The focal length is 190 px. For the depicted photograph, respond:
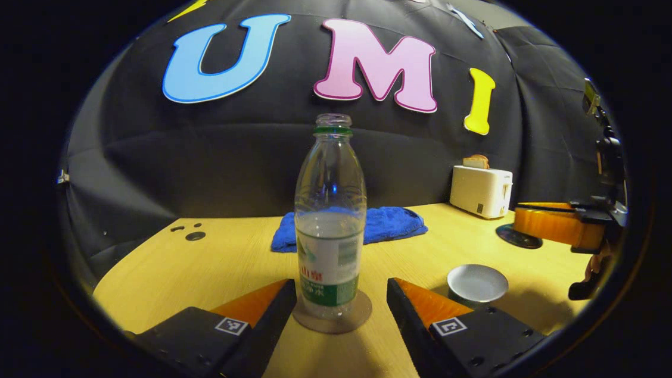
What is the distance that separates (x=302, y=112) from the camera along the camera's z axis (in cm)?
39.4

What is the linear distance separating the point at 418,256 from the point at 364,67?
0.487 m

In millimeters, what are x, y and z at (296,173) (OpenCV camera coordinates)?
(-92, -41, 436)

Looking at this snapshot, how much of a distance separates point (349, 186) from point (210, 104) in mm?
430

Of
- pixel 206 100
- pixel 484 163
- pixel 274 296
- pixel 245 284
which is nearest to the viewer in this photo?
pixel 274 296

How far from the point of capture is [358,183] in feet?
0.449

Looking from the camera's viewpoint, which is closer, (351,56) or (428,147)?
(351,56)

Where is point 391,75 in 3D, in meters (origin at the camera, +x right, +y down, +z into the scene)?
(0.142, -0.334, 0.396)

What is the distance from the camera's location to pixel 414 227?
1.213ft

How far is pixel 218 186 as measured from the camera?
0.407 m

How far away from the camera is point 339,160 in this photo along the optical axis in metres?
0.131

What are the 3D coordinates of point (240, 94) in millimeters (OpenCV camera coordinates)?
(-218, -248, 347)

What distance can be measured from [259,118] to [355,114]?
22.2cm

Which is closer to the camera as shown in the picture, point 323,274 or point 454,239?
point 323,274

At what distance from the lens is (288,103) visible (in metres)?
0.380

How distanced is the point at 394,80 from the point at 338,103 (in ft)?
0.559

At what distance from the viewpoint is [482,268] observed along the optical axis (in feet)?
0.547

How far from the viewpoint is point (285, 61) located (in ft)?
1.128

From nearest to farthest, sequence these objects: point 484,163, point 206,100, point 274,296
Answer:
point 274,296 < point 206,100 < point 484,163

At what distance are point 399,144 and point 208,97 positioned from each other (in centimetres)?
50.1

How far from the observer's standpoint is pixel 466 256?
26.9cm

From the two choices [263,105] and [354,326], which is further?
[263,105]

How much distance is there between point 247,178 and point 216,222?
16.2cm
